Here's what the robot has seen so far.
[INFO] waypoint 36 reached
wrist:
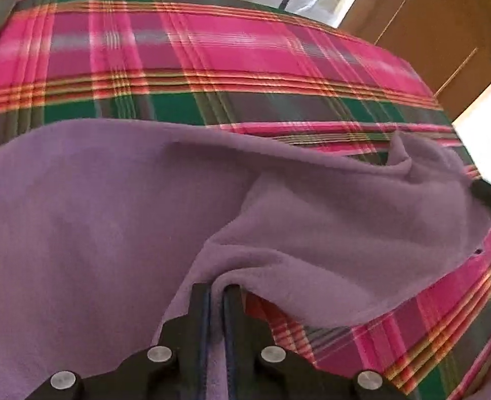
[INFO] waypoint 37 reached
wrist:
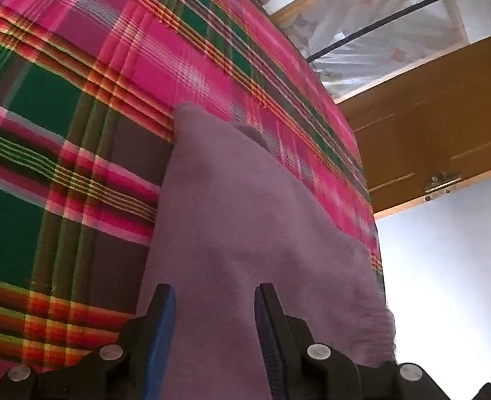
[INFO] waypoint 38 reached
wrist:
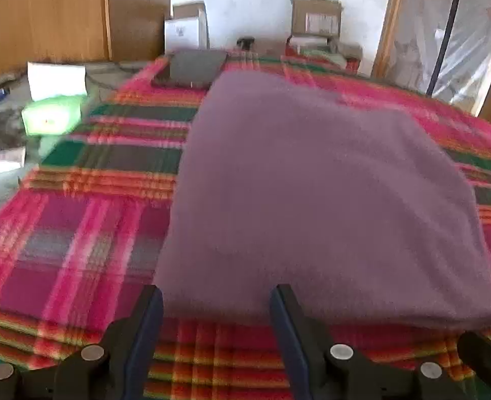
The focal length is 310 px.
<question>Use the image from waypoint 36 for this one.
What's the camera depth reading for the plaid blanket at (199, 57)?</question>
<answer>The depth is 26.3 cm.</answer>
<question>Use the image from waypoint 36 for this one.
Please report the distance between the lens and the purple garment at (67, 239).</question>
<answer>Around 13.8 cm.</answer>
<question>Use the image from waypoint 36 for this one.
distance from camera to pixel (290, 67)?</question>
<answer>Roughly 31.2 cm.</answer>
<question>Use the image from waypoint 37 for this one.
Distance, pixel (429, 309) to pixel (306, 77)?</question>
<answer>Roughly 120.0 cm.</answer>
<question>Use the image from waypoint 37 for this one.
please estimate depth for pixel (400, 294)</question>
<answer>131.1 cm or so.</answer>
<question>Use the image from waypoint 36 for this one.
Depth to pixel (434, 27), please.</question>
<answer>The depth is 97.0 cm.</answer>
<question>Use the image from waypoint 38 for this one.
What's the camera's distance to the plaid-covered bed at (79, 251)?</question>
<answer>Depth: 17.1 cm.</answer>
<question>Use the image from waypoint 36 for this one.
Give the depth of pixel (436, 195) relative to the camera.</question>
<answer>About 23.1 cm from the camera.</answer>
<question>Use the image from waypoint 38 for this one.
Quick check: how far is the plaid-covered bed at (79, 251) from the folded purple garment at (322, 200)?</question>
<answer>Best guess: 14.7 cm.</answer>
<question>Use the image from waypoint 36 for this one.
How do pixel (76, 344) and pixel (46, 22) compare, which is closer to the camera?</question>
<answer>Pixel (76, 344) is nearer.</answer>
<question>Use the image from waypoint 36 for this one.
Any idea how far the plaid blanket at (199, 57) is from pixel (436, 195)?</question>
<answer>~24.4 cm</answer>
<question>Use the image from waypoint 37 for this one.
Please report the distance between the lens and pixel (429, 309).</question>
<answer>Looks like 118.9 cm.</answer>
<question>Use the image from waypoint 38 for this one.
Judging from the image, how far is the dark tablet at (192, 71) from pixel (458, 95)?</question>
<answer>They're about 180.8 cm apart.</answer>
